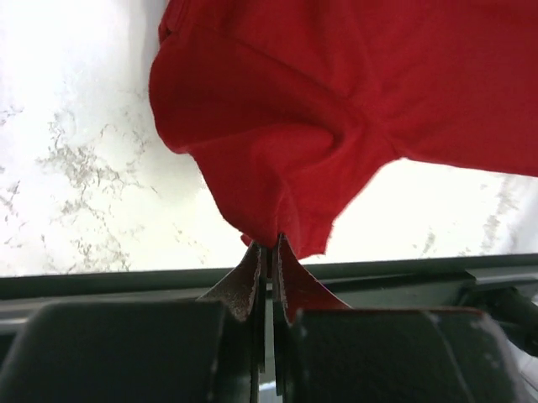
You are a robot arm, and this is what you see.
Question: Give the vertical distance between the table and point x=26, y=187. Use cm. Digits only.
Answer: 0.0

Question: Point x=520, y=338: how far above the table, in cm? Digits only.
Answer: 6.5

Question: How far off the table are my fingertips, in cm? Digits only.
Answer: 9.0

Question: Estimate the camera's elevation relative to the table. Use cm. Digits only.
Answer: 20.2

